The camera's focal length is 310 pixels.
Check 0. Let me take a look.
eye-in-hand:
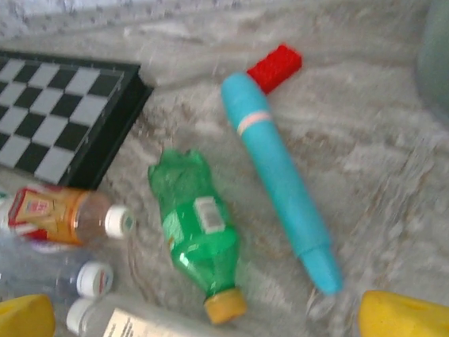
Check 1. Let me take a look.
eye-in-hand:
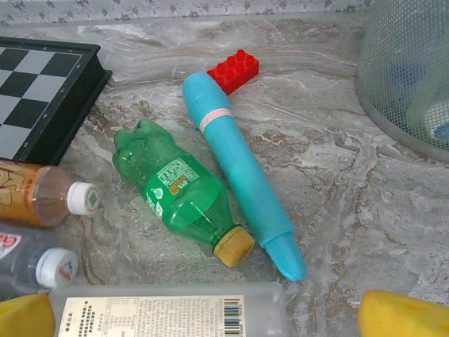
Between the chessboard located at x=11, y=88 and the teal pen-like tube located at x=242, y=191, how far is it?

The distance of the teal pen-like tube located at x=242, y=191 from the chessboard located at x=11, y=88 is about 12 inches.

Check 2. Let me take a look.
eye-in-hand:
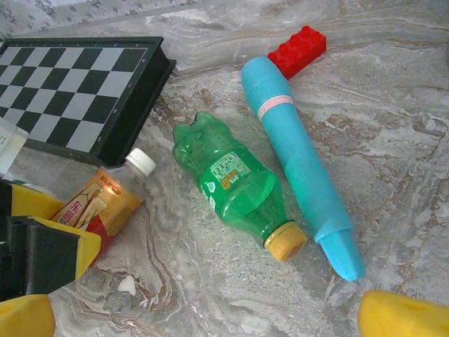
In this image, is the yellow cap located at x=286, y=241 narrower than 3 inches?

Yes

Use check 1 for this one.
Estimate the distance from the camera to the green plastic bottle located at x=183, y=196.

The z-distance from the camera to the green plastic bottle located at x=183, y=196 is 10 inches.

